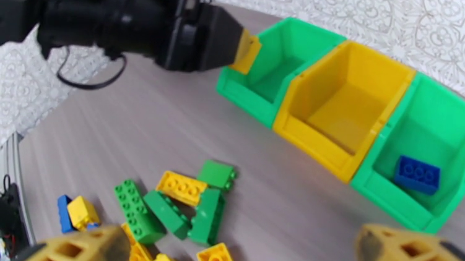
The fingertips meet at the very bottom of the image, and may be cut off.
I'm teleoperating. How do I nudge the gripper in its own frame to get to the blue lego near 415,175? Right by 0.201 m, down by 0.094 m and forward by 0.135 m.
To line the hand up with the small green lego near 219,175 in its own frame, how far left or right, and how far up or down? Left by 0.035 m and down by 0.124 m.
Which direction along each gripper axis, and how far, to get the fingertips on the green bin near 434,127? Right by 0.271 m, down by 0.066 m and forward by 0.200 m.
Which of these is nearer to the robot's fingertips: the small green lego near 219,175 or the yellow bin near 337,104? The small green lego.
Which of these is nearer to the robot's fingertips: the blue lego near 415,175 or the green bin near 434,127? The blue lego.
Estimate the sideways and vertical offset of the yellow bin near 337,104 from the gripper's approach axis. Right by 0.136 m and down by 0.072 m.
